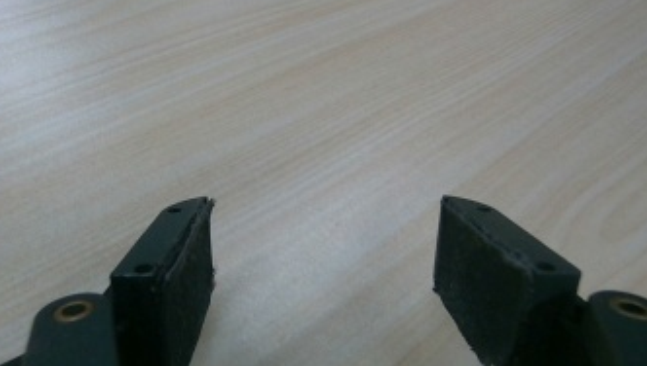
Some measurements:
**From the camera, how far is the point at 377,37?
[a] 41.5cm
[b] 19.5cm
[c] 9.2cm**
b

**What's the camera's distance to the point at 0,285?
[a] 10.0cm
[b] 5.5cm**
a

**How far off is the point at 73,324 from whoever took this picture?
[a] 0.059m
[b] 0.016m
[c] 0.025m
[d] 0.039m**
a

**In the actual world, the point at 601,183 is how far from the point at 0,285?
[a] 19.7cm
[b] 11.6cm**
a

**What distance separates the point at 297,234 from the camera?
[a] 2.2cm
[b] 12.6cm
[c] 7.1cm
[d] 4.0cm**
b

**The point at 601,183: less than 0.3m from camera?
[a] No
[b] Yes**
b

